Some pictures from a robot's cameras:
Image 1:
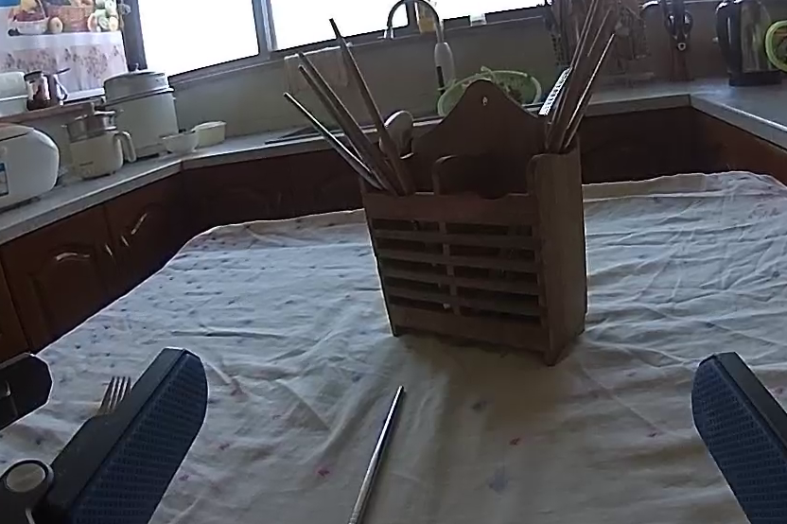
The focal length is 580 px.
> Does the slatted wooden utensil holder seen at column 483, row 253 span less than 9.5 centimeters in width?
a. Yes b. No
b
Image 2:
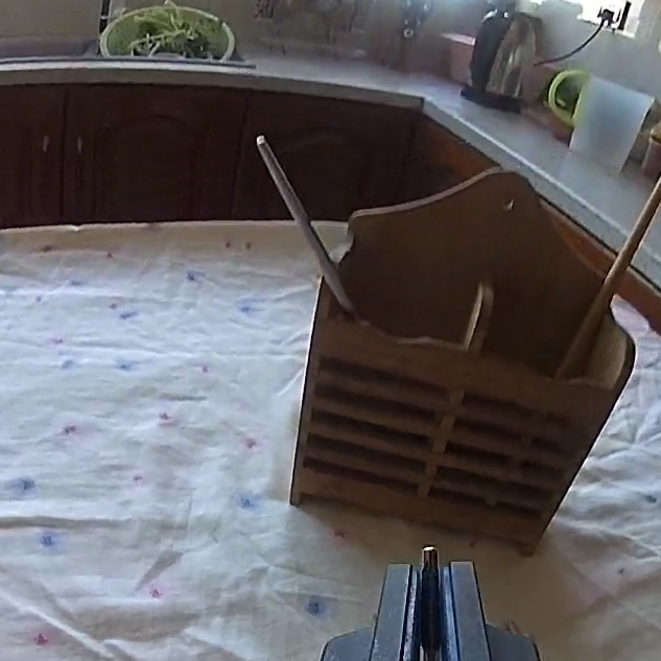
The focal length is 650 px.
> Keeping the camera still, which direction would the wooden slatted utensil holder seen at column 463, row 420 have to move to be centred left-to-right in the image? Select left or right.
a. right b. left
b
